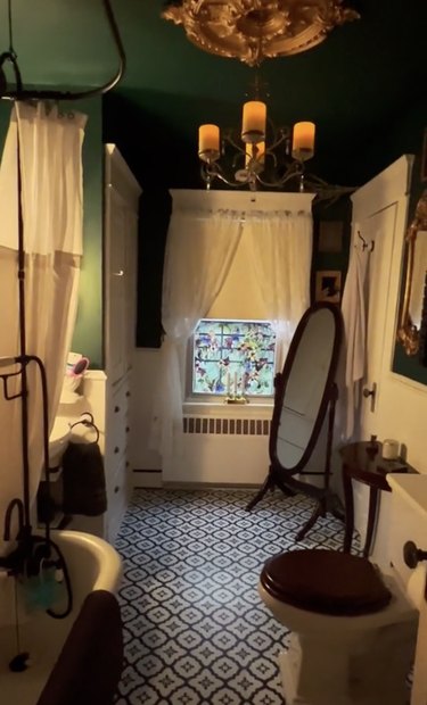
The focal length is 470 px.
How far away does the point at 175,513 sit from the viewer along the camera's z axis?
3373 mm

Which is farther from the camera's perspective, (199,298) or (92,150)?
(199,298)

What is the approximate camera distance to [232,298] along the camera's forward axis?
3.64 meters

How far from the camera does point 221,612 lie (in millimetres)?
2316

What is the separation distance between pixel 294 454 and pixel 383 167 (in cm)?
201

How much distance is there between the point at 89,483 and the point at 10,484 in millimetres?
624

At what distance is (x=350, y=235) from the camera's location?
3.58 m

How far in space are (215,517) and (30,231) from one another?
2.39 meters

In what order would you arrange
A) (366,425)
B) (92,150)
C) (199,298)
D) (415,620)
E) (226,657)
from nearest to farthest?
(415,620), (226,657), (92,150), (366,425), (199,298)

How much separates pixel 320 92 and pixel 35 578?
2587 mm

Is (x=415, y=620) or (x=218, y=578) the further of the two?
(x=218, y=578)

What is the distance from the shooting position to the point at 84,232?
250 cm

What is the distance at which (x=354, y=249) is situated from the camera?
3.27m

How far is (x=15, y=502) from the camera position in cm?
167

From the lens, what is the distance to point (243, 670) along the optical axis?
1.95 metres

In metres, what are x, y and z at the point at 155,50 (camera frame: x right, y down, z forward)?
(-0.25, -1.32, 2.04)

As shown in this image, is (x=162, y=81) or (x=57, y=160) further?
(x=162, y=81)

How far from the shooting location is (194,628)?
2.20 m

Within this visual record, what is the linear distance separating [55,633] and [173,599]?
29.8 inches

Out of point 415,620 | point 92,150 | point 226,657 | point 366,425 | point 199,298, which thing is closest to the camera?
point 415,620

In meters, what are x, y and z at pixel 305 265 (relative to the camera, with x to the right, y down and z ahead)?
(0.70, -0.66, 3.54)

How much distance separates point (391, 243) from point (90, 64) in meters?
1.83

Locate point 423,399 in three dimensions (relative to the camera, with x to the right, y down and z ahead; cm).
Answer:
(100, 22, 222)
